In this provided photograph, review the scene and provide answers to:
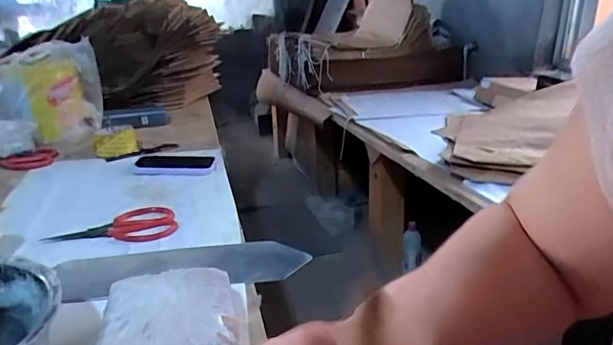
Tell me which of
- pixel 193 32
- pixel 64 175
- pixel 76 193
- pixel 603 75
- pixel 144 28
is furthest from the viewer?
pixel 144 28

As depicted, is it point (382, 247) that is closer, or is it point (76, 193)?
point (76, 193)

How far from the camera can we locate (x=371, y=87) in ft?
7.031

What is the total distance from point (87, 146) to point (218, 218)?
553 mm

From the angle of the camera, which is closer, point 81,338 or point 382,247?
point 81,338

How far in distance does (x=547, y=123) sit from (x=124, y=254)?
43.94 inches

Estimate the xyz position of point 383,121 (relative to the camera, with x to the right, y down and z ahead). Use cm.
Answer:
(27.2, -17.9, 174.1)

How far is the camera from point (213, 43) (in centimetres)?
156.0

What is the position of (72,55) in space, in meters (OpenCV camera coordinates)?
(-0.557, -0.278, 1.170)

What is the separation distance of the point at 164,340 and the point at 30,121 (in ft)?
3.045

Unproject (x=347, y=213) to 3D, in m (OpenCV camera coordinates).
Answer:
(0.179, 0.179, 2.150)

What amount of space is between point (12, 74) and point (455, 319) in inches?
46.90

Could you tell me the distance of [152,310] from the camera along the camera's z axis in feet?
1.416

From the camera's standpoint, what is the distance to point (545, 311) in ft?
1.064

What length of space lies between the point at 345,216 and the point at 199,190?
1329 mm

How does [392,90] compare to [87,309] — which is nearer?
[87,309]

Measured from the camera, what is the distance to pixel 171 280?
488 millimetres

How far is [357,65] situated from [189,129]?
1.041 metres

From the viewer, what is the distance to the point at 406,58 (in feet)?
7.051

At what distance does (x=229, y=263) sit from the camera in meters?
0.625

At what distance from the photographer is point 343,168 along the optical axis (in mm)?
2364

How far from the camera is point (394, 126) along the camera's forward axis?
1736 mm

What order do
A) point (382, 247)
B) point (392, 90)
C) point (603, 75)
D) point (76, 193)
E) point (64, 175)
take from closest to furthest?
point (603, 75), point (76, 193), point (64, 175), point (382, 247), point (392, 90)
